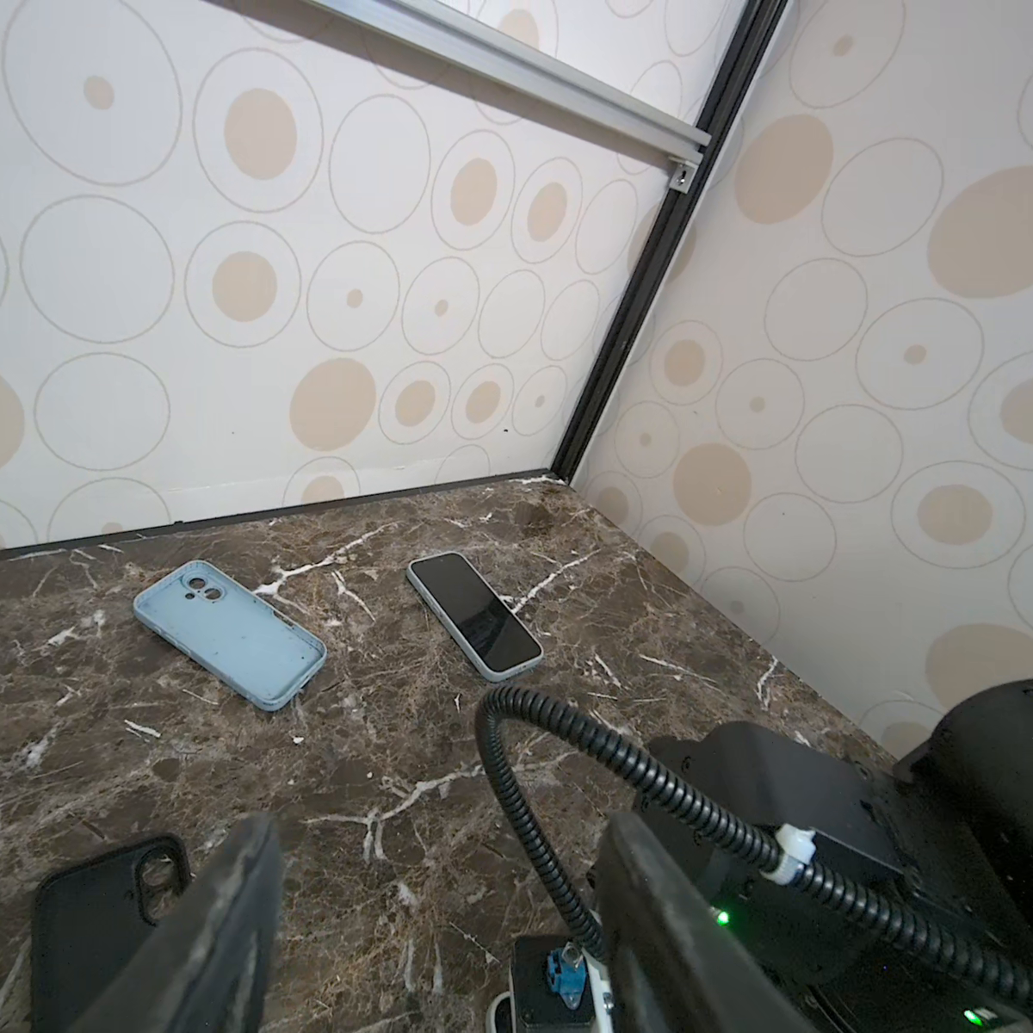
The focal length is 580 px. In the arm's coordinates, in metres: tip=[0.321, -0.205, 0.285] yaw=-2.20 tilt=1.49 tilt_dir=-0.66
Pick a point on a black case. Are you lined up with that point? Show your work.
Black case: at (101, 930)
Going straight down, the gripper lands: below the picture
Offset right in the picture ≈ -0.102 m
Offset up in the picture ≈ 0.098 m
Picture right, in the arm's axes = (cos(yaw), sin(yaw)) = (cos(-2.20), sin(-2.20)) = (-0.589, -0.808)
Picture up, in the arm's axes = (-sin(yaw), cos(yaw)) = (0.808, -0.589)
Move = offset right × picture right + offset up × picture up = -0.102 × (-0.589, -0.808) + 0.098 × (0.808, -0.589) = (0.139, 0.025) m
Goal = tip + move = (0.321, -0.205) + (0.139, 0.025) = (0.460, -0.180) m
Length of the move = √(0.139² + 0.025²) = 0.141 m
Lined up (within 0.02 m)? 0.141 ≥ 0.02, so no
